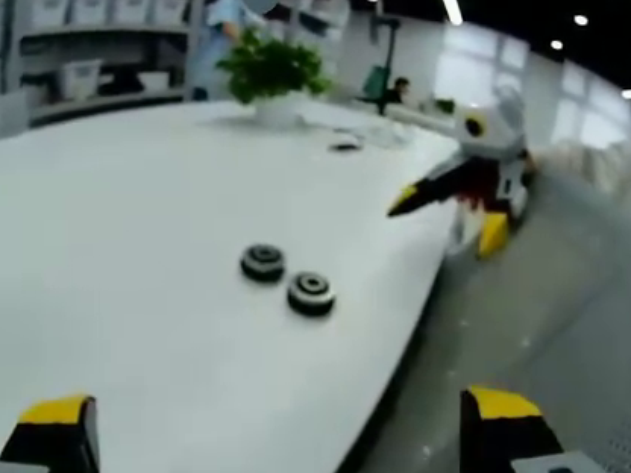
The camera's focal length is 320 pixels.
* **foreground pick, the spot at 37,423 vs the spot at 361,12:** The spot at 37,423
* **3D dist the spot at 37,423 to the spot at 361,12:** 213.2 inches
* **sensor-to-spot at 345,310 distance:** 11.1 inches
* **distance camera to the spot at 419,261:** 15.2 inches
